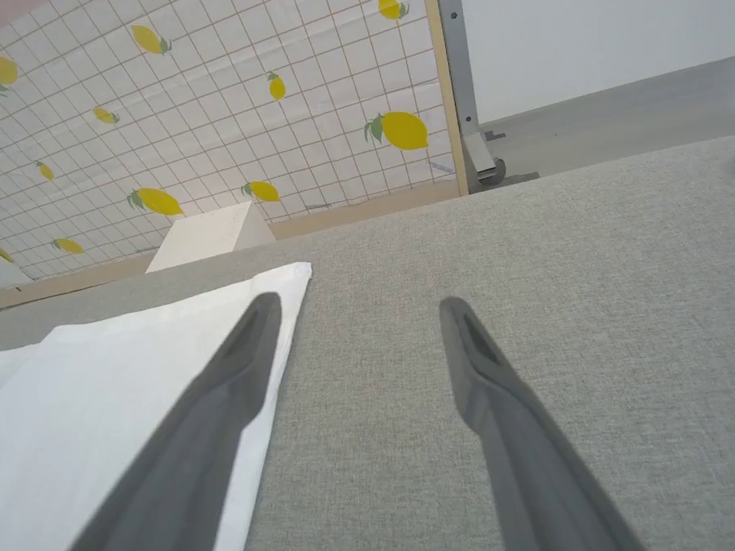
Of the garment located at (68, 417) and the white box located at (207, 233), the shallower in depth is the garment.
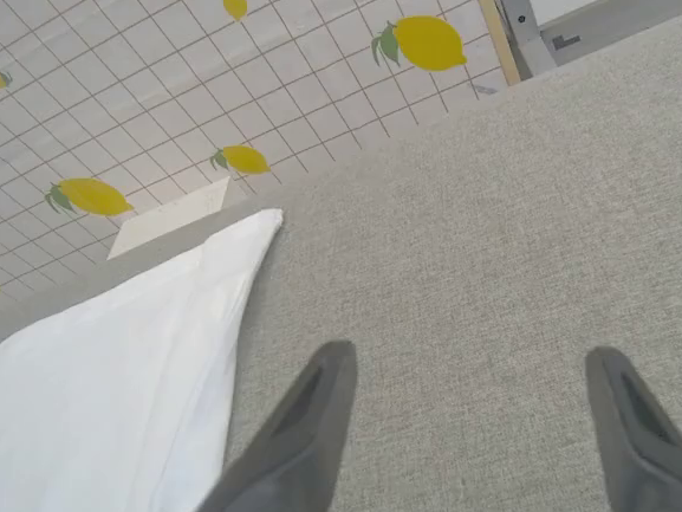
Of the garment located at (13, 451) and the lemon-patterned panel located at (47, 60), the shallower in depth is the garment.
